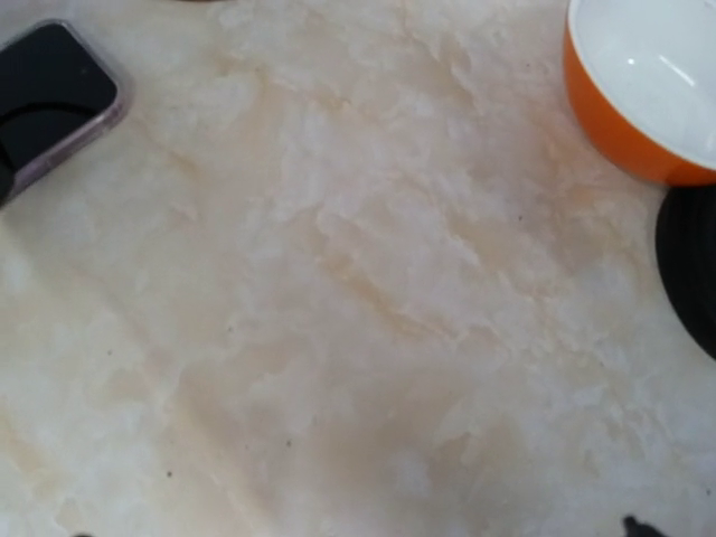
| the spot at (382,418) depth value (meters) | 0.208 |
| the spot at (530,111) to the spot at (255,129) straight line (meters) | 0.135 |
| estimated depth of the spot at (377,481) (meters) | 0.200 |
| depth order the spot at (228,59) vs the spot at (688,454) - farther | spot at (228,59) |
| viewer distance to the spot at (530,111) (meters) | 0.272 |
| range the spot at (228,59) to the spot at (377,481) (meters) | 0.200 |
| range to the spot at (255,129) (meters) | 0.249 |
